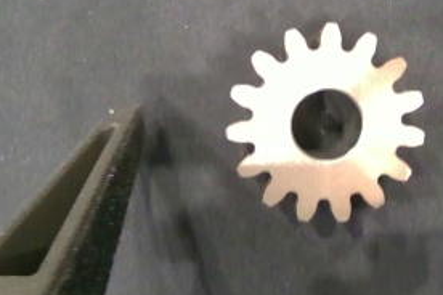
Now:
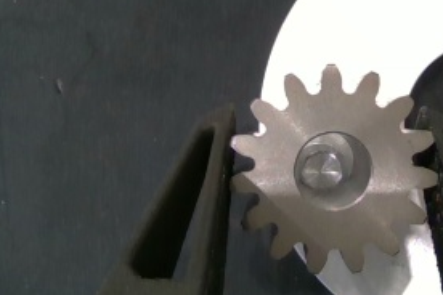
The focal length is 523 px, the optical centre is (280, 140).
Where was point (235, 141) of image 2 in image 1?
on the gripper
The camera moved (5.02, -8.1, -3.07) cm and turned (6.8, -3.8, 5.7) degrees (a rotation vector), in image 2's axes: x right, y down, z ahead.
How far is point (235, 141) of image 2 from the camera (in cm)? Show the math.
Match in image 1: it moves with the camera, so can't triangulate
Depth: about 10.5 cm
